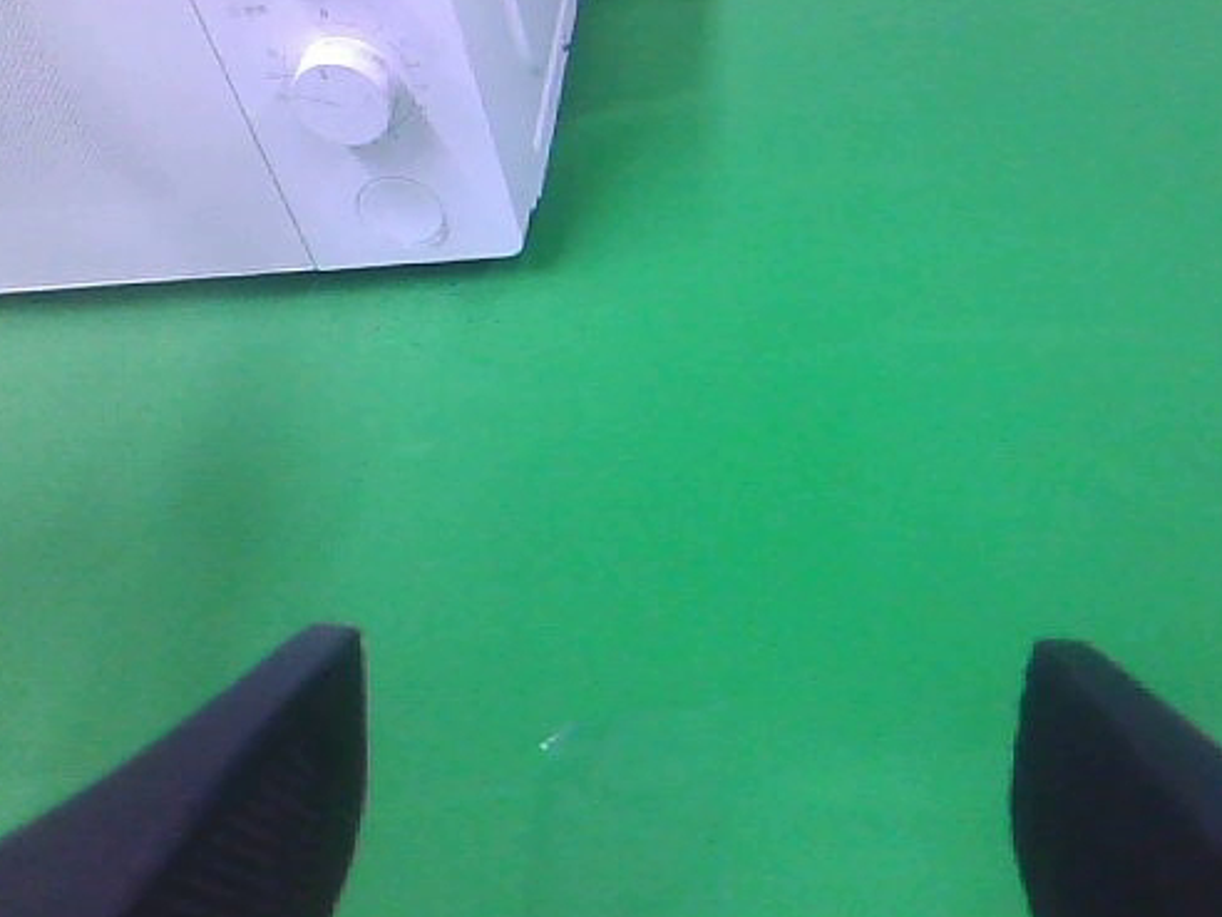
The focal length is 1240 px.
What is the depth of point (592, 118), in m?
0.62
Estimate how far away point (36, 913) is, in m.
0.07
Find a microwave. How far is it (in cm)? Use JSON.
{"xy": [197, 58], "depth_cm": 46.0}
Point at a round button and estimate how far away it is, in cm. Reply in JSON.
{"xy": [341, 88], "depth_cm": 45.0}
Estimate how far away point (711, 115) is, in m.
0.61
